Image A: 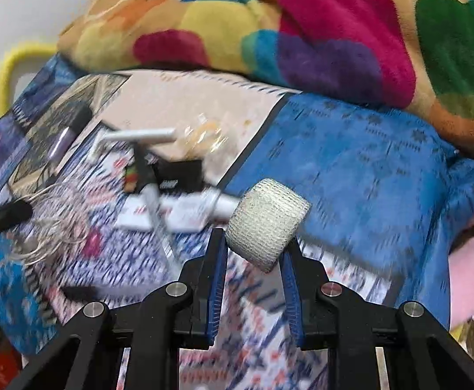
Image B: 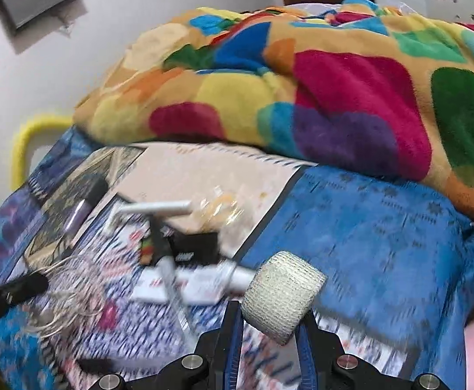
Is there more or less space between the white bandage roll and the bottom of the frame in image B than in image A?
less
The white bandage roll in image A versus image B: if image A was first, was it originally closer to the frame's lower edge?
no
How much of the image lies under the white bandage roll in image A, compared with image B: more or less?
more
